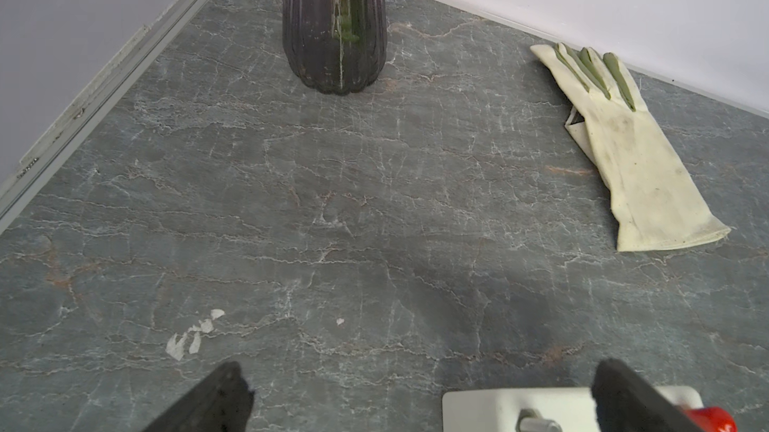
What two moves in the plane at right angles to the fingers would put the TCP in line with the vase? Move 6.7 cm to the left and 7.7 cm up.
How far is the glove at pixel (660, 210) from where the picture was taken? I'd estimate 36.3 cm.
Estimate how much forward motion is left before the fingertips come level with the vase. The vase: 26.8 cm.
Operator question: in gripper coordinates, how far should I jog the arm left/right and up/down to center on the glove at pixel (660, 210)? The alignment correction needed for the glove at pixel (660, 210) in the gripper's frame is 25.2 cm to the right and 10.1 cm down.
